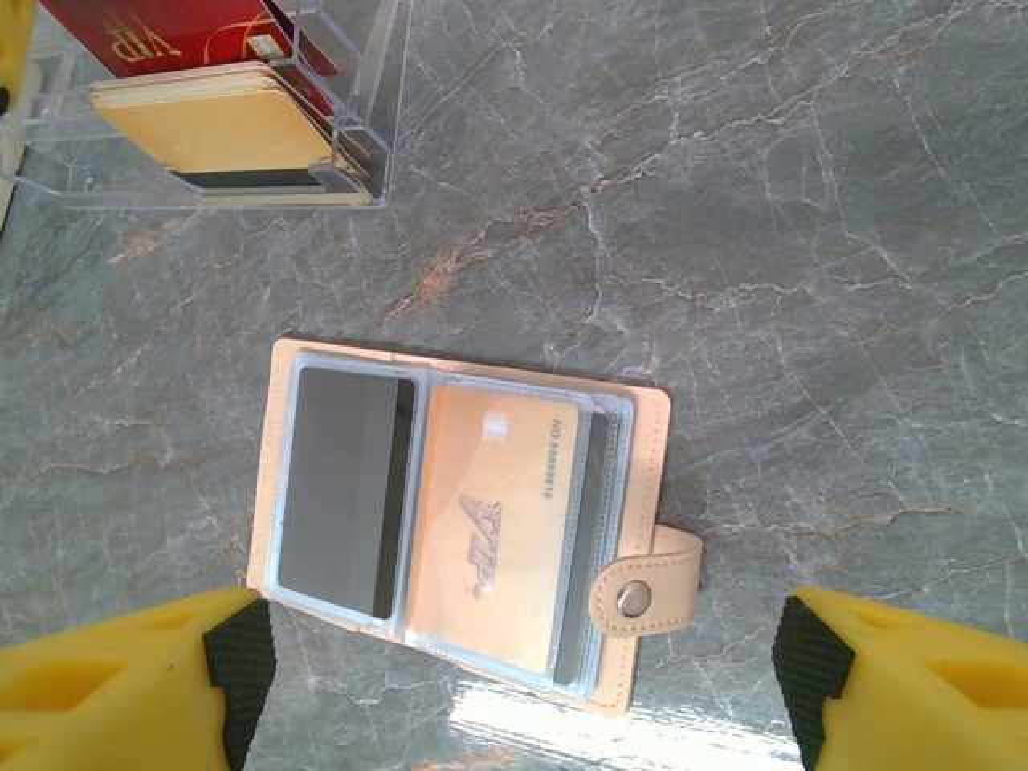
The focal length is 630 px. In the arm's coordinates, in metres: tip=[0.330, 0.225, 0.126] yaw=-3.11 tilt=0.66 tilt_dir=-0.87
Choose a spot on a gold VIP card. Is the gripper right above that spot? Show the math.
Gold VIP card: at (490, 532)
Going straight down, the gripper lands at: (677, 510)
Offset right in the picture: about -0.058 m
Offset up in the picture: about -0.009 m
Picture right, in the arm's axes = (cos(yaw), sin(yaw)) = (cos(-3.11), sin(-3.11)) = (-1.000, -0.032)
Picture up, in the arm's axes = (-sin(yaw), cos(yaw)) = (0.032, -1.000)
Move = offset right * picture right + offset up * picture up = -0.058 * (-1.000, -0.032) + (-0.009) * (0.032, -1.000) = (0.058, 0.011) m
Target = tip + move = (0.330, 0.225) + (0.058, 0.011) = (0.388, 0.236) m
Length of the move = sqrt(0.058^2 + 0.011^2) = 0.059 m
Lined up (within 0.02 m)? 0.059 >= 0.02, so no
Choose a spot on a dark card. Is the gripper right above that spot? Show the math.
Dark card: at (341, 484)
Going straight down, the gripper lands at: (677, 510)
Offset right in the picture: about -0.120 m
Offset up in the picture: about 0.004 m
Picture right, in the arm's axes = (cos(yaw), sin(yaw)) = (cos(-3.11), sin(-3.11)) = (-1.000, -0.032)
Picture up, in the arm's axes = (-sin(yaw), cos(yaw)) = (0.032, -1.000)
Move = offset right * picture right + offset up * picture up = -0.120 * (-1.000, -0.032) + 0.004 * (0.032, -1.000) = (0.120, 0.000) m
Target = tip + move = (0.330, 0.225) + (0.120, 0.000) = (0.450, 0.225) m
Length of the move = sqrt(0.120^2 + 0.000^2) = 0.120 m
Lined up (within 0.02 m)? 0.120 >= 0.02, so no
